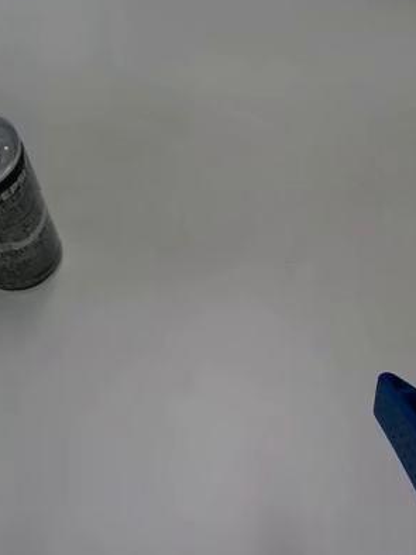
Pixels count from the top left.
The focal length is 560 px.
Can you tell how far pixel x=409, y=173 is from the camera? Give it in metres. 0.384 metres
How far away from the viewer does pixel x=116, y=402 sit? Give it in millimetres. 302 millimetres
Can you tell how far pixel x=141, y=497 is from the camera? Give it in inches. 11.1 inches
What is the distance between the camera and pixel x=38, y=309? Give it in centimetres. 32.2 centimetres
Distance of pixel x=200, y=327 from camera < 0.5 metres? yes
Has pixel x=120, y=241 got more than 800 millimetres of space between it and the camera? no
